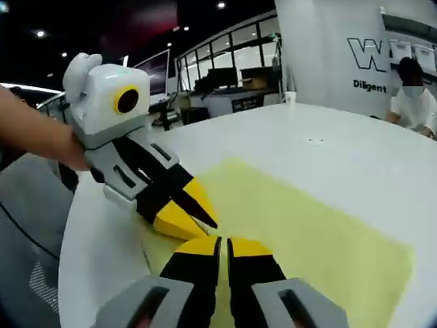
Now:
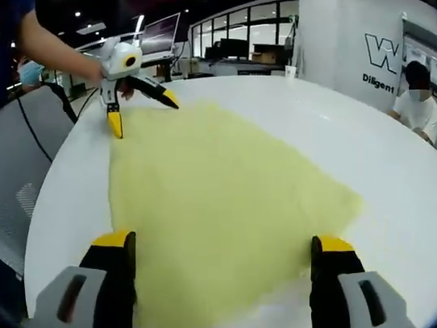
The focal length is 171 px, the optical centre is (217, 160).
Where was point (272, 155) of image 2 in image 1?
[333, 241]
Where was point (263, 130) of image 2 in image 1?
[310, 203]
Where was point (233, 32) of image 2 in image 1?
[218, 60]
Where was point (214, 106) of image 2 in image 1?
[239, 170]
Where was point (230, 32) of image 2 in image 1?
[215, 61]
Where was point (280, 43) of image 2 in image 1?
[266, 64]
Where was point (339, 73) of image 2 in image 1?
[329, 85]
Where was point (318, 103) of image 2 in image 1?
[335, 136]
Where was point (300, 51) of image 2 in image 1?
[288, 70]
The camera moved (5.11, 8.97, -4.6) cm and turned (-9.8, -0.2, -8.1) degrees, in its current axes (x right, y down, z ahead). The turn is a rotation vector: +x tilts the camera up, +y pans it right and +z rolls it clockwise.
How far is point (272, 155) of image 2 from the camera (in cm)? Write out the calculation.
Match in image 1: (333, 241)
Lens distortion: too large to triangulate
Estimated depth: about 20.7 cm
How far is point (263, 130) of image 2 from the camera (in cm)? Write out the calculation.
Match in image 1: (310, 203)
Lens distortion: too large to triangulate
Estimated depth: about 26.6 cm
